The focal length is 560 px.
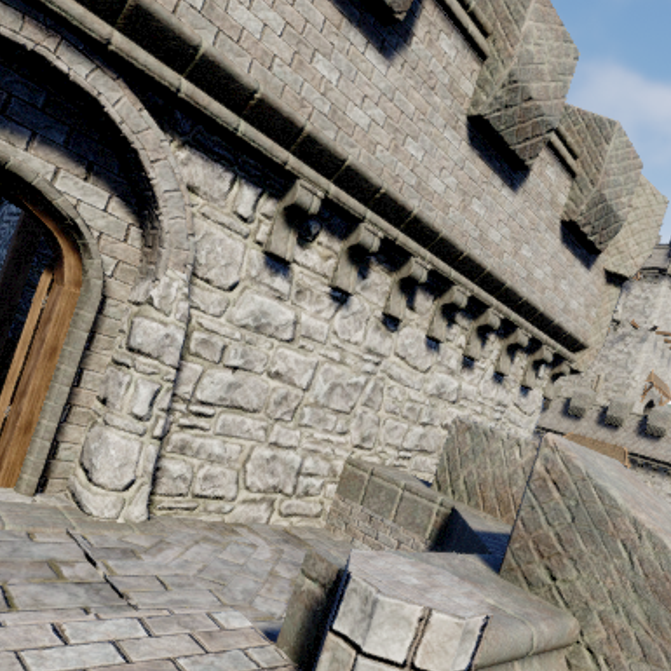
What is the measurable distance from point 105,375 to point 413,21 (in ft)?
17.4

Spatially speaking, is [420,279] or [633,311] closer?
[420,279]

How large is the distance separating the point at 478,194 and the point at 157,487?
5763 millimetres

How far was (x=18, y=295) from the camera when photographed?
34.9 feet

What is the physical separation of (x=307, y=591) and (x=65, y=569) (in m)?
2.49

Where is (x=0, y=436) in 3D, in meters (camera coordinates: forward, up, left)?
(5.98, -1.06, 3.31)

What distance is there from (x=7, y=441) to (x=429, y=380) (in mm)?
5446

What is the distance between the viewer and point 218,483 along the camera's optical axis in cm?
651

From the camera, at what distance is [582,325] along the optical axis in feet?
35.3

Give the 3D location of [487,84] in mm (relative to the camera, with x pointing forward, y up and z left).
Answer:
(7630, 3255, -2045)

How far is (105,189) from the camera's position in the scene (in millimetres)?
5844

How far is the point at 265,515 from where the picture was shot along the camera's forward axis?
6975mm

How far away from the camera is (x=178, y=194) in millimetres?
5727

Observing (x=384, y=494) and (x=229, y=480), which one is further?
(x=384, y=494)

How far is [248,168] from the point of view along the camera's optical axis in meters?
6.31

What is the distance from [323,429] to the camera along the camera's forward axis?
7.39 metres

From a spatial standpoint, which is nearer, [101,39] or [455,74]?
[101,39]

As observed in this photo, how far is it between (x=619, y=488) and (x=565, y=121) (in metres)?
8.89

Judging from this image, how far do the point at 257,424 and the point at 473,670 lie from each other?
497 centimetres

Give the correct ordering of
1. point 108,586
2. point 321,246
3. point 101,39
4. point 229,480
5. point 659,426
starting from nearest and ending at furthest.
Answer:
point 108,586, point 101,39, point 229,480, point 321,246, point 659,426

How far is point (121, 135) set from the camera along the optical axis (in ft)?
17.9

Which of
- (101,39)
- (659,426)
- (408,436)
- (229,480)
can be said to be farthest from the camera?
(659,426)

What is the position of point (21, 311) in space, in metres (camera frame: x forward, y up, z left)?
(10.82, 0.33, 5.46)
